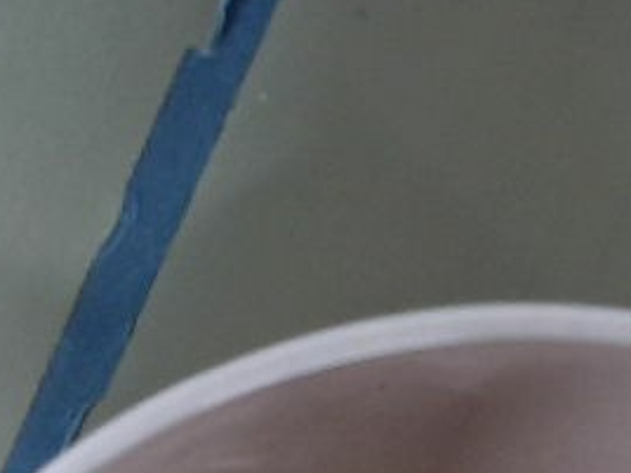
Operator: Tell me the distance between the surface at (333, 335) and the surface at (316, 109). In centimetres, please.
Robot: 3.6 cm
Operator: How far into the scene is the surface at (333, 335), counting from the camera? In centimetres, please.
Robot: 17.4 cm
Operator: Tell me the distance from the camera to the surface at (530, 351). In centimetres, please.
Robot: 17.3 cm
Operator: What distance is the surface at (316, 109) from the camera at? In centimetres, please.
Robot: 17.1 cm
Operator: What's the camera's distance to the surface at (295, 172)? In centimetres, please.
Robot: 17.2 cm
